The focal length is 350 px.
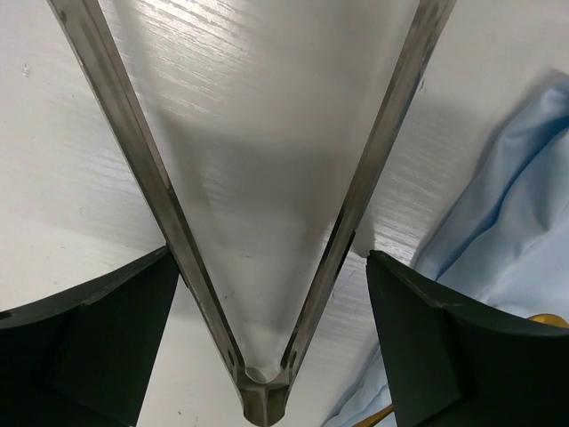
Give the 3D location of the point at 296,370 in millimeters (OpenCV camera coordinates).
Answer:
(6, 81, 183)

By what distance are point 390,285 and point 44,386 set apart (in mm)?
97

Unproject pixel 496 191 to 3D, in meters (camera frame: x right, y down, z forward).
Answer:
(0.078, -0.009, 0.127)

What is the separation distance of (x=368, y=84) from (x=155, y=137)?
77mm

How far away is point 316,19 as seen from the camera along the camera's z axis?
0.108 metres

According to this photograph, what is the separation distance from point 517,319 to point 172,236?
11.6cm

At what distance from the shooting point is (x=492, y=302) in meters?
0.161

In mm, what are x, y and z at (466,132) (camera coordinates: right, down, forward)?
(66, -31, 126)

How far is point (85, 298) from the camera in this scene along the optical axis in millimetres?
89

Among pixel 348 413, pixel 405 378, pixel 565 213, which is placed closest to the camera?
pixel 405 378

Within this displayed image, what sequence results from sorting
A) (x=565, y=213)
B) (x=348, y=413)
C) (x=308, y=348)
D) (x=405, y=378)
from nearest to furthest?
1. (x=405, y=378)
2. (x=565, y=213)
3. (x=308, y=348)
4. (x=348, y=413)

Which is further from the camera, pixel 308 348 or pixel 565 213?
pixel 308 348

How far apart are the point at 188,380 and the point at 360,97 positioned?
0.564 ft

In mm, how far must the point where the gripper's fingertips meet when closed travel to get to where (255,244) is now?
8

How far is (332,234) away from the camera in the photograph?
14.7 centimetres

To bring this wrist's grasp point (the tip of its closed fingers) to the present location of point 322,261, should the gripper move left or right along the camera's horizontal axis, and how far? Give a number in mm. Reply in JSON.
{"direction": "right", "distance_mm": 23}

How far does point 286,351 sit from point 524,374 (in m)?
0.141

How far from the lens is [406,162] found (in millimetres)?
132

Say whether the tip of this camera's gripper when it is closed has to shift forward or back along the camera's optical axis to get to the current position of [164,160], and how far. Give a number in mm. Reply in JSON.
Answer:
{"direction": "back", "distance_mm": 19}

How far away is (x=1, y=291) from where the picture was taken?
0.160 metres

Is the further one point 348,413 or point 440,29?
point 348,413

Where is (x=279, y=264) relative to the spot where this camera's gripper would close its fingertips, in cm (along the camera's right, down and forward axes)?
(0.4, 0.5, 0.6)

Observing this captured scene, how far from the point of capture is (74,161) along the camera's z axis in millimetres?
130

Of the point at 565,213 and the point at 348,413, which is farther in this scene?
the point at 348,413

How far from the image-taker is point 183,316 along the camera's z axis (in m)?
0.170

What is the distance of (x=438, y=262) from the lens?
14.6 cm

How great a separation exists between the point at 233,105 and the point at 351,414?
7.09 inches
